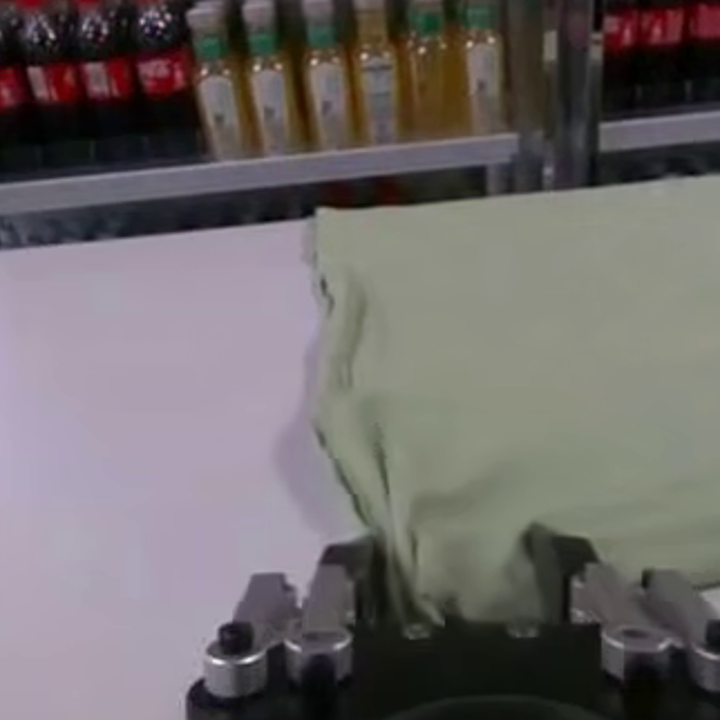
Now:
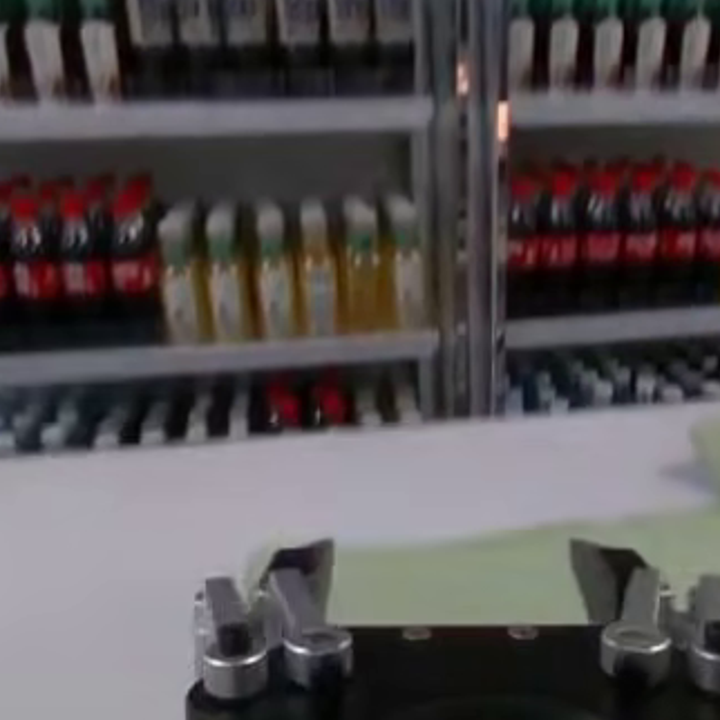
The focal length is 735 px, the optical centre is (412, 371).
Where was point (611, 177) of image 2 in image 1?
out of view
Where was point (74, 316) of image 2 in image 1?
[101, 126]
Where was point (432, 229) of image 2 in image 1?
[503, 9]
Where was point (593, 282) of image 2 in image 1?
[703, 66]
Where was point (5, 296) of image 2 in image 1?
[21, 104]
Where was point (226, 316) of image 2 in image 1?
[273, 121]
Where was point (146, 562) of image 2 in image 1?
[194, 348]
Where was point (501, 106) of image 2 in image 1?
out of view
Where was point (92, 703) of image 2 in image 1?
[131, 508]
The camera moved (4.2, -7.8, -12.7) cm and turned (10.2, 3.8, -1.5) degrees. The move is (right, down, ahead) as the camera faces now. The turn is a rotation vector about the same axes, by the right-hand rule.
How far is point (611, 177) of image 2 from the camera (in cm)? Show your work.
Match in image 1: out of view, so can't triangulate
Depth by eye ~ 122.9 cm
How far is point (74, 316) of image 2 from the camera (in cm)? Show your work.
Match in image 1: (101, 126)
Lens distortion: small
Without the rotation = (101, 126) rotated by (-10.2, -3.8, 1.5) degrees = (62, 251)
Parallax in y = 251 - 316 = -65 px
Pixels from centre = 251 - 371 = -120 px
Depth = (focal length * move down - pixels from centre * move ahead) / parallax = (735 * (-7.8) - (-120) * (-12.7)) / (-65) = (-5733 - 1524) / (-65) = -7257 / (-65) = 111.6 cm
